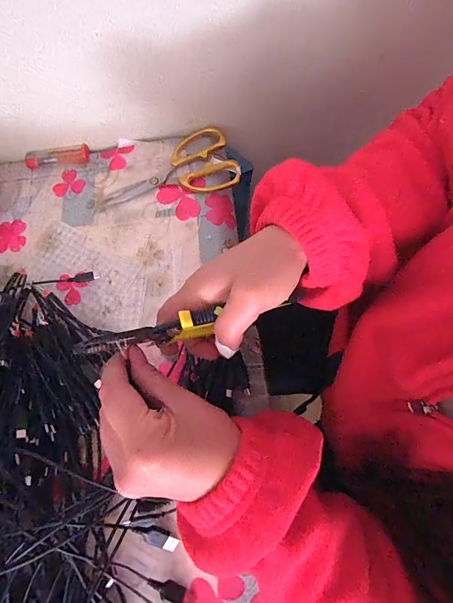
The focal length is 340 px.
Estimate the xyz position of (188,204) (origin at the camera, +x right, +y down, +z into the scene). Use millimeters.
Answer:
(-48, -123, 430)

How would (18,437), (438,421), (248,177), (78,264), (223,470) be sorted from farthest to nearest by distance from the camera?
(248,177)
(78,264)
(18,437)
(438,421)
(223,470)

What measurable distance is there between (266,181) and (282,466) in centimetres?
21.2

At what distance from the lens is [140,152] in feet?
1.489

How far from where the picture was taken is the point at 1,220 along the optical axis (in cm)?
44.4

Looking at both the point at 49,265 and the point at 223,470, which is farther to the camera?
the point at 49,265

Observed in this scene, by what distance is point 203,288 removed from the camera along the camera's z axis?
241 millimetres

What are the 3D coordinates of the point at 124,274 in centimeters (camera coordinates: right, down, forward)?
(-12.4, -3.3, 41.0)

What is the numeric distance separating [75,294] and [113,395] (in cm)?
24.2

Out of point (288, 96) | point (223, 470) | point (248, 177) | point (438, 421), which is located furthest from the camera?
point (248, 177)

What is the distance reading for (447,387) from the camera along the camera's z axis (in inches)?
8.34

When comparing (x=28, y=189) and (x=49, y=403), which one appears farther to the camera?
(x=28, y=189)

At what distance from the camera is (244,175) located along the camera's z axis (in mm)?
517

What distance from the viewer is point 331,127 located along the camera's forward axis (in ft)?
1.735

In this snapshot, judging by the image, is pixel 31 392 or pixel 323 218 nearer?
pixel 323 218

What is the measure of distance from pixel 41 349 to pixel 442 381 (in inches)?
13.87

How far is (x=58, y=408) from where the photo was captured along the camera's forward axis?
32.8 centimetres

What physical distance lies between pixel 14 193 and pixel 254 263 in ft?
1.285

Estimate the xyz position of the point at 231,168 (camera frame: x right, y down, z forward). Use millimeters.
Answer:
(6, -172, 438)

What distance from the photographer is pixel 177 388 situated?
0.230 metres

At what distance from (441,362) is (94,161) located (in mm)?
460

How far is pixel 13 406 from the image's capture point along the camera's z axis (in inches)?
12.28

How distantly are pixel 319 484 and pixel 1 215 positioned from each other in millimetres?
487
